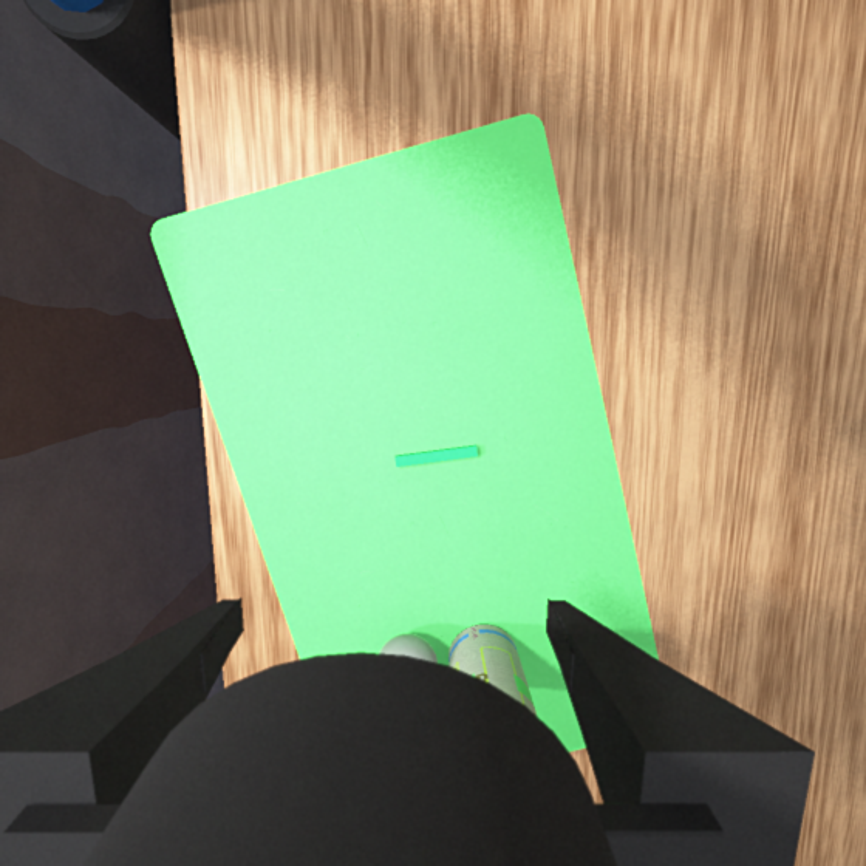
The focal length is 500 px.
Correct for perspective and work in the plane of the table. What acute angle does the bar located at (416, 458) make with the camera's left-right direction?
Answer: 7°
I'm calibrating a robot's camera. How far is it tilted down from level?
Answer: 80°
